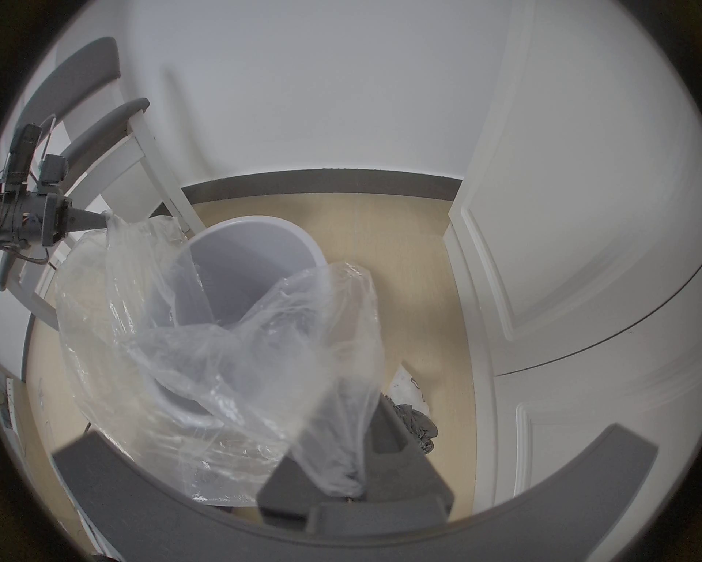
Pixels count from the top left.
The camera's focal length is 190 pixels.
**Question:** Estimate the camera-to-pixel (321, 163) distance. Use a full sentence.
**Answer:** Along the camera's viewing axis, pixel (321, 163) is 550 mm out.

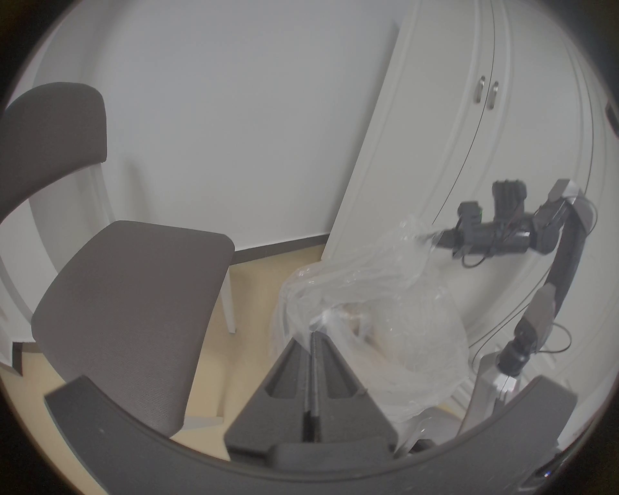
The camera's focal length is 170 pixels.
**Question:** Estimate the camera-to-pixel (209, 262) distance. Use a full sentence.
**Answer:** Along the camera's viewing axis, pixel (209, 262) is 282 mm out.

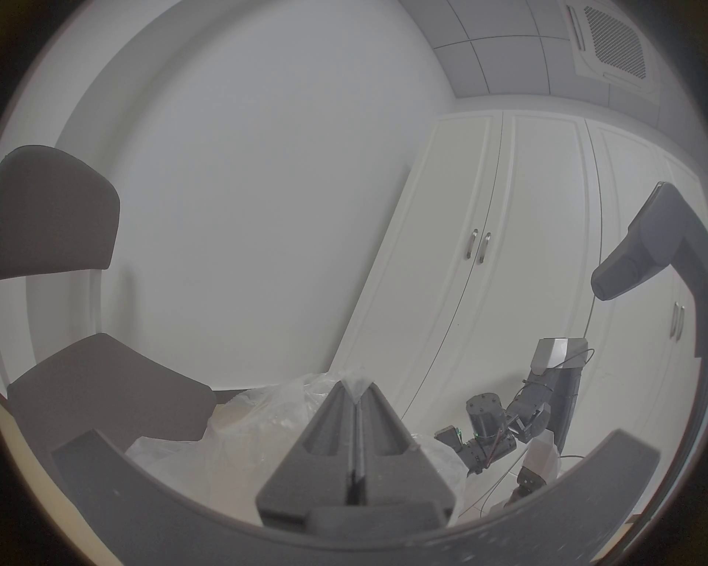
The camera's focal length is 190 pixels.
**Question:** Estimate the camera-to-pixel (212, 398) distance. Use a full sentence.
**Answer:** Along the camera's viewing axis, pixel (212, 398) is 318 mm out.

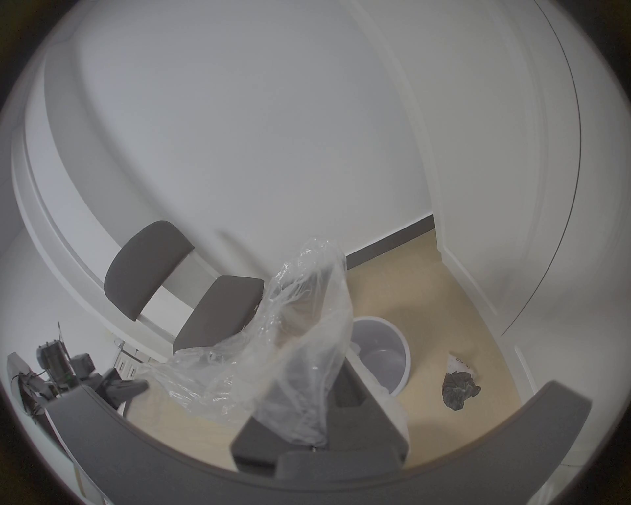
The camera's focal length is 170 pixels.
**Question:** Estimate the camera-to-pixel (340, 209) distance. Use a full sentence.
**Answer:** Along the camera's viewing axis, pixel (340, 209) is 712 mm out.

